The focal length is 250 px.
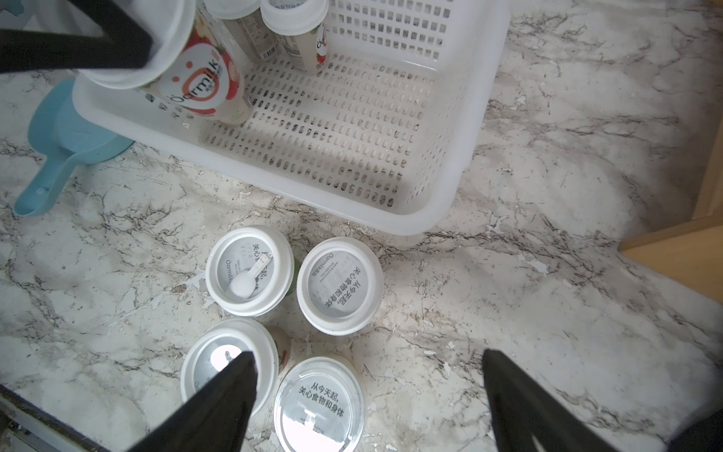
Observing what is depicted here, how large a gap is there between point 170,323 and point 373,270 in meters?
0.241

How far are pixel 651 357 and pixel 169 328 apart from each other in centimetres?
48.3

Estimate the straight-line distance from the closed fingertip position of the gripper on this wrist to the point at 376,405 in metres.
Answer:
0.185

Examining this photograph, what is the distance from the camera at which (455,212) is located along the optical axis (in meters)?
0.283

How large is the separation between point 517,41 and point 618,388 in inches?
14.86

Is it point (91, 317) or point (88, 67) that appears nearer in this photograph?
point (88, 67)

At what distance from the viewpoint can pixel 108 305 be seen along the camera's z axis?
0.285m

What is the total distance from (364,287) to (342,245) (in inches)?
1.41

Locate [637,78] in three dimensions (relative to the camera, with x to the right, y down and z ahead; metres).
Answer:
(0.333, -0.165, 0.306)

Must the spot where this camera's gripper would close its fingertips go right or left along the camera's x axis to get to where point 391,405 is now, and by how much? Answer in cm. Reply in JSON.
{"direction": "right", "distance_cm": 2.6}

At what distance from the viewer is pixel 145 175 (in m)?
0.321

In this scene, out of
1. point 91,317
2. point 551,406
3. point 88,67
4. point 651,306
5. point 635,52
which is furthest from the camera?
point 635,52

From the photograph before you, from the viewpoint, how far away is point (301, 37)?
0.873 ft

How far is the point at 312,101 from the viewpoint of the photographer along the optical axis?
32.4 cm

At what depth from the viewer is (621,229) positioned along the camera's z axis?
266 mm

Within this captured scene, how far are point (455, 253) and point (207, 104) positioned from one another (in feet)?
0.948

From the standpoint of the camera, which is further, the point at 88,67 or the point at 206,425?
the point at 88,67

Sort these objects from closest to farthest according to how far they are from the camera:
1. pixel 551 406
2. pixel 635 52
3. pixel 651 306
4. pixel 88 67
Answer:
1. pixel 551 406
2. pixel 88 67
3. pixel 651 306
4. pixel 635 52

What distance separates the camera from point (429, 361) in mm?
250

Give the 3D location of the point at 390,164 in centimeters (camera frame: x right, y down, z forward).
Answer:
(3.2, -6.6, 29.8)

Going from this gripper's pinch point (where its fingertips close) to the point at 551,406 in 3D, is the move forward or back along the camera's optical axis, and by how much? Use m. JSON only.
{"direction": "back", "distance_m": 0.026}

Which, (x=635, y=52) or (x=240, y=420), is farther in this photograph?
(x=635, y=52)

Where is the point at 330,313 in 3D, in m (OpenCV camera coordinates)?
(-0.025, 0.065, 0.198)

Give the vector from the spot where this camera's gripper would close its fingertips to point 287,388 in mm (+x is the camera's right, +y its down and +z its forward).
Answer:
(-60, 68, 101)

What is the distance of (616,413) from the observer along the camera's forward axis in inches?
9.02

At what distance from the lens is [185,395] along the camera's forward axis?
185mm

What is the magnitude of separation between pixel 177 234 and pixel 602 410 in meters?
0.466
